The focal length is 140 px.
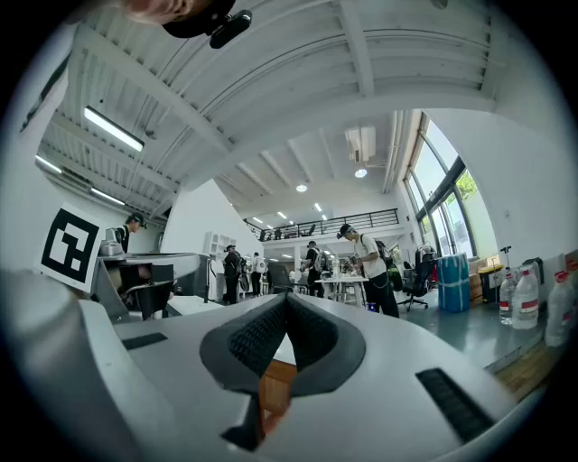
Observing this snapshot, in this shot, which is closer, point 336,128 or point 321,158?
point 336,128

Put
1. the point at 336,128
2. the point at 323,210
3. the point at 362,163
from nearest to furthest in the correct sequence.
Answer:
1. the point at 336,128
2. the point at 362,163
3. the point at 323,210

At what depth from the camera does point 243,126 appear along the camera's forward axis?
4.844 ft

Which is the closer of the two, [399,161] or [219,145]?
[219,145]

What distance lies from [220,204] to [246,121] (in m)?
3.08

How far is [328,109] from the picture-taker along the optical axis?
1110 millimetres

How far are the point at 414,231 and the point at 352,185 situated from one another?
3.29 m

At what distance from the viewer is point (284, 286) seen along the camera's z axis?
1.92 m

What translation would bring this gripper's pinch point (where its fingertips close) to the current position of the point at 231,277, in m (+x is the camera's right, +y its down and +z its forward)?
(-1.418, 1.144, 2.987)

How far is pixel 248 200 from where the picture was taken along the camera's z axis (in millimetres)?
7496

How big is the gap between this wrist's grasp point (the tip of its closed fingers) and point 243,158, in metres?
2.05

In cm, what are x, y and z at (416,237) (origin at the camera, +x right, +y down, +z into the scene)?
(447.5, 31.6, 376.8)

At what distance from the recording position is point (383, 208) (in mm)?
5234

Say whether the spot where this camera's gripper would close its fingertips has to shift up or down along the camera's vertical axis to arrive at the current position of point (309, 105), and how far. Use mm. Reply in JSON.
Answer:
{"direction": "up", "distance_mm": 1451}

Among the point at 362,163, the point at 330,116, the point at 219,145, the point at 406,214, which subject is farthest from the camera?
the point at 362,163

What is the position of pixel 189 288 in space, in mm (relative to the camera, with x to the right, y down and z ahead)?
(-1672, 992, 1861)

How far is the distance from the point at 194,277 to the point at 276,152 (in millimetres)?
4952

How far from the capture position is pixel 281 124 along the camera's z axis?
4.427ft

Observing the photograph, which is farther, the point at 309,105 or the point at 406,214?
the point at 406,214

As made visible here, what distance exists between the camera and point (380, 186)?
5.36 metres

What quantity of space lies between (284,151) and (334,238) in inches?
165.78

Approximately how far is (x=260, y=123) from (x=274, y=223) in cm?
597.1

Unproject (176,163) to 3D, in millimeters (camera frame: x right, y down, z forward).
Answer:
(-2110, -1216, 1965)

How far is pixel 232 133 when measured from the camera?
1.55 meters

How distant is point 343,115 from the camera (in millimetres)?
1140

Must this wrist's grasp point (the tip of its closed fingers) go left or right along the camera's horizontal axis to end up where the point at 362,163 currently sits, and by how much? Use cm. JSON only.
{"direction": "right", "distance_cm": 301.1}

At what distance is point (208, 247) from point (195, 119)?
118.14 inches
